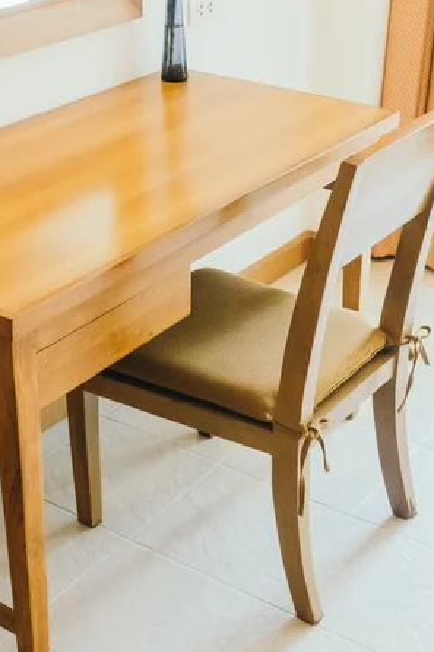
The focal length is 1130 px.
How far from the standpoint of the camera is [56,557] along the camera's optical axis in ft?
6.69

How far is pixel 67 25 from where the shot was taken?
207cm

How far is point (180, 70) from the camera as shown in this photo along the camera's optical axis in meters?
2.26

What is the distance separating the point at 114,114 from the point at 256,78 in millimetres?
762

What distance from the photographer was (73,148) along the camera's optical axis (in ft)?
6.27

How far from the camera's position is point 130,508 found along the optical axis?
2175 mm

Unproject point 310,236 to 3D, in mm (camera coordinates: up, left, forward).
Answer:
(254, -264, 3176)

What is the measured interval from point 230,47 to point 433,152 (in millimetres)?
1037

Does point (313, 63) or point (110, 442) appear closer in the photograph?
point (110, 442)

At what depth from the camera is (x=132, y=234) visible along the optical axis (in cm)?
158

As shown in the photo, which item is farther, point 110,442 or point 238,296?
point 110,442

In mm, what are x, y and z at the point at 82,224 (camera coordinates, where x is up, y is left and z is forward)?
(146, 194, 1616)

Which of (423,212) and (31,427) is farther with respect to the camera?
(423,212)

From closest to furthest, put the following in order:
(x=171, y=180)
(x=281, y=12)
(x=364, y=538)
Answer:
(x=171, y=180), (x=364, y=538), (x=281, y=12)

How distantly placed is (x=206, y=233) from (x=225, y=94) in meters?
0.64

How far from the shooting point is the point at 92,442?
205cm

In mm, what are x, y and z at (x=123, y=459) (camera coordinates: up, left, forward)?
(-274, 192, 2318)

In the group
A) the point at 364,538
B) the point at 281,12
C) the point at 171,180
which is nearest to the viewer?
the point at 171,180

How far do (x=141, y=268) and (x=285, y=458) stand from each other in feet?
1.33

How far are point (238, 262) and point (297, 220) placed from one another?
0.31 metres

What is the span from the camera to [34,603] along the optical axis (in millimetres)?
1643

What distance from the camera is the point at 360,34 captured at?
2.90 metres

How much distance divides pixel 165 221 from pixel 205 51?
1.06 metres
